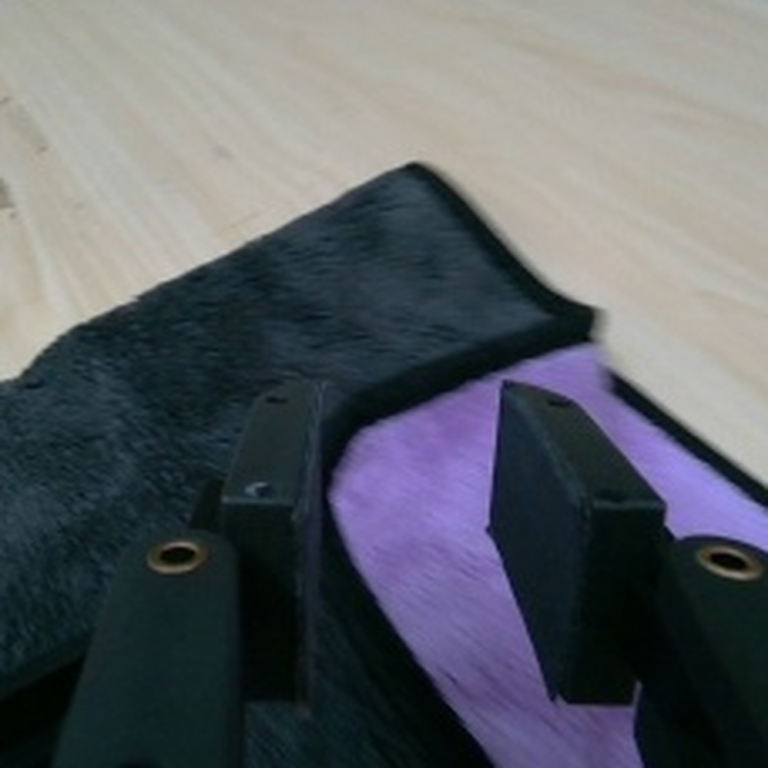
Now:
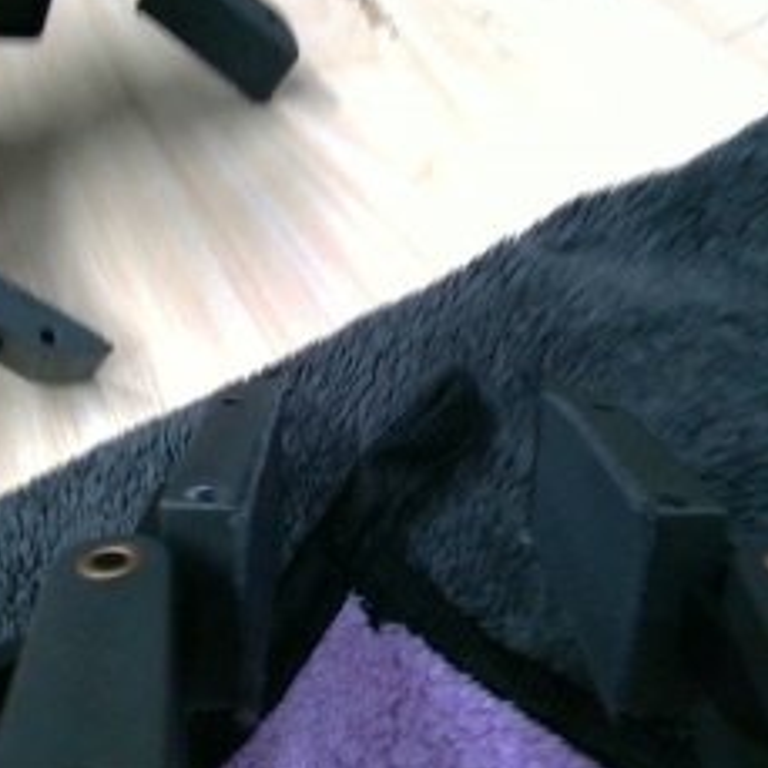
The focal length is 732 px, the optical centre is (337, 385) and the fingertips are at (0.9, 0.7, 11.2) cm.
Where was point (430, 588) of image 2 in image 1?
out of view
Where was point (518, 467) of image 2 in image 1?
out of view
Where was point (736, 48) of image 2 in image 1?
[225, 238]
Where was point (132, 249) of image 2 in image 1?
out of view
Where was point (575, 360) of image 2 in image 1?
[12, 463]
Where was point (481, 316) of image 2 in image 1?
out of view
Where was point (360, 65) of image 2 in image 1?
out of view
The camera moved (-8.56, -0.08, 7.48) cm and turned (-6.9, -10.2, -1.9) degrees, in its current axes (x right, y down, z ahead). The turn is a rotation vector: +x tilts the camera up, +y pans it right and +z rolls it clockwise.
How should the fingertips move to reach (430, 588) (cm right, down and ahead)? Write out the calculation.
Same point in image 1: out of view, so can't triangulate
Depth ≈ 8.9 cm
Right of the camera = (x - centre x) * depth / focal length = (430 - 337) * 8.9 / 732 = 1.1 cm
Down from the camera = (y - centre y) * depth / focal length = (588 - 385) * 8.9 / 732 = 2.5 cm
Offset = (right, down, depth) - fingertips = (1.1, 2.5, 8.9) - (0.9, 0.7, 11.2) = (0.2, 1.8, -2.3) cm
Would the fingertips close on that exact spot? maybe
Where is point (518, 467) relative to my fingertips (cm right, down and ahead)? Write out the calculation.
Same point in image 1: out of view, so can't triangulate
Depth ≈ 9.5 cm
Right of the camera = (x - centre x) * depth / focal length = (518 - 337) * 9.5 / 732 = 2.3 cm
Down from the camera = (y - centre y) * depth / focal length = (467 - 385) * 9.5 / 732 = 1.1 cm
Offset = (right, down, depth) - fingertips = (2.3, 1.1, 9.5) - (0.9, 0.7, 11.2) = (1.4, 0.4, -1.7) cm
Would the fingertips close on that exact spot? yes
